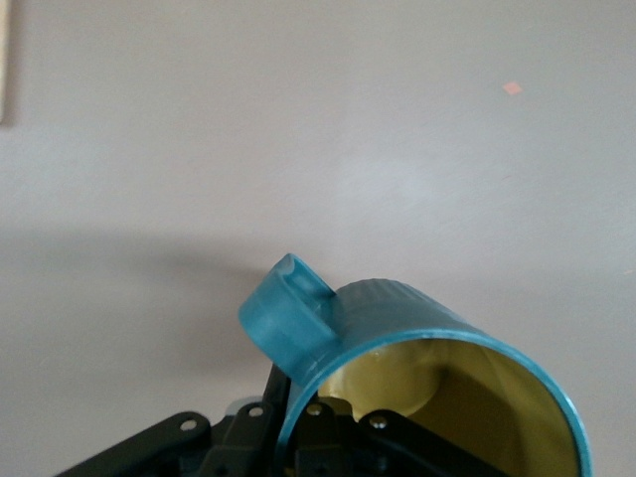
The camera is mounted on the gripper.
I'd like the distance from the camera to the small handle near column 288, row 320. [mm] Reply in plain English. It's roughly 114 mm from the lens.
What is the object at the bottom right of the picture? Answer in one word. Mug
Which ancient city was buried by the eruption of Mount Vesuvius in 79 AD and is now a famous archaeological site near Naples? The city was Pompeii.
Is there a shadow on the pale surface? Yes, on the left.
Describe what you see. A black gripper is holding a blue mug with a yellow inside, tilted on its side, above a plain pale grey surface with a small pinkish-orange mark on it.
